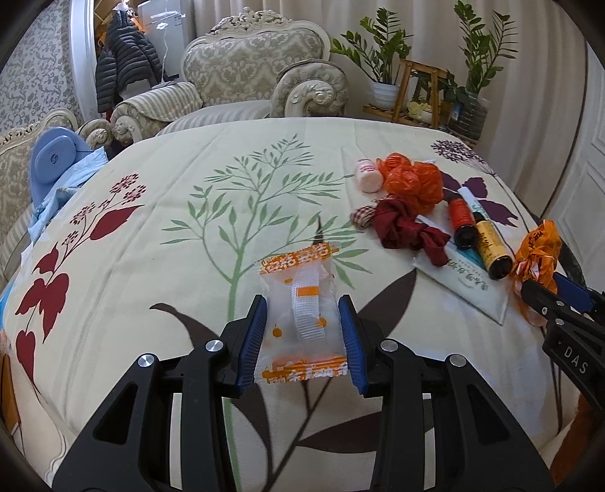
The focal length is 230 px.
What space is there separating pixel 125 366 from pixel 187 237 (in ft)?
0.397

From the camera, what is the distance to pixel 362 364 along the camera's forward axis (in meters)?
0.068

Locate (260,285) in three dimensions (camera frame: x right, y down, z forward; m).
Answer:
(-0.029, 0.028, 0.153)

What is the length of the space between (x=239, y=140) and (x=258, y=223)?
0.700 feet

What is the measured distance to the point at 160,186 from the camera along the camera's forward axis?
254mm

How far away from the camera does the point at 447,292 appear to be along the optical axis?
0.467ft

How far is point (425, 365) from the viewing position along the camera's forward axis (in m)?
0.067

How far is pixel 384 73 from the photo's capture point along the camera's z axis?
2.838 ft

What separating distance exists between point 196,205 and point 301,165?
0.130 m

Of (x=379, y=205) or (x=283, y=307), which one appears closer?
(x=283, y=307)

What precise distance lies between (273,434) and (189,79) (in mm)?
1950

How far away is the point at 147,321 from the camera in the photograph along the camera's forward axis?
0.426 feet

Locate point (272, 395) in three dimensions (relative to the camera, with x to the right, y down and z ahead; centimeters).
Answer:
(-1.6, 8.0, 10.4)

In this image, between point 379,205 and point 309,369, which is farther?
point 379,205

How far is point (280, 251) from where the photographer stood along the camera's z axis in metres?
0.174

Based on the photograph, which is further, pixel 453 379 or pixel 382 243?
pixel 382 243

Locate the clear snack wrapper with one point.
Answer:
(301, 307)

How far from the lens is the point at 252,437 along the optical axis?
0.086 m
